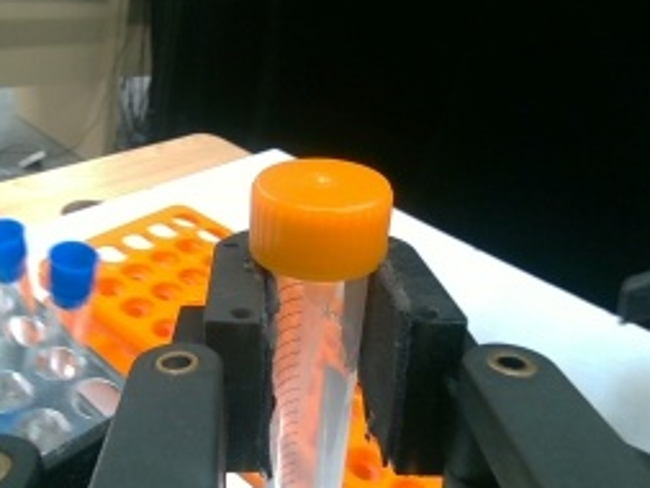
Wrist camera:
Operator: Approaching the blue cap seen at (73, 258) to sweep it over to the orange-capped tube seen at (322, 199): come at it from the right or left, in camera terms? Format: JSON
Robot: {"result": "left"}
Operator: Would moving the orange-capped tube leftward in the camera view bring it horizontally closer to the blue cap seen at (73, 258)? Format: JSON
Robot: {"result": "yes"}
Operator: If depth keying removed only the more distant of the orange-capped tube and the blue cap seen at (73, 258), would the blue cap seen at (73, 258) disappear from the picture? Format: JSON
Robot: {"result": "yes"}
